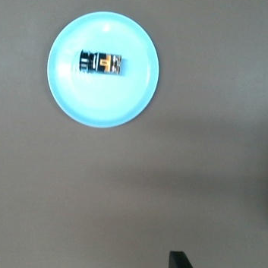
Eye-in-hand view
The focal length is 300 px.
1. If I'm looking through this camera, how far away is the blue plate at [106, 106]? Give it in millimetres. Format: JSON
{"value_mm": 515}
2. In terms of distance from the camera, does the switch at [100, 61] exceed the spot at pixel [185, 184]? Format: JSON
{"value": false}
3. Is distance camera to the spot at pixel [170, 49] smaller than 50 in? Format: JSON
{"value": true}
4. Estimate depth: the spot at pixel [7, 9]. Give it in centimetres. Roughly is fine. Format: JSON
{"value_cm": 49}
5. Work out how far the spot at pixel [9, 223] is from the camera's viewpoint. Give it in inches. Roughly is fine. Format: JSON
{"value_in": 21}
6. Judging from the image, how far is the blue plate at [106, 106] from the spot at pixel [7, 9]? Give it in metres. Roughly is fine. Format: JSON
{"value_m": 0.23}
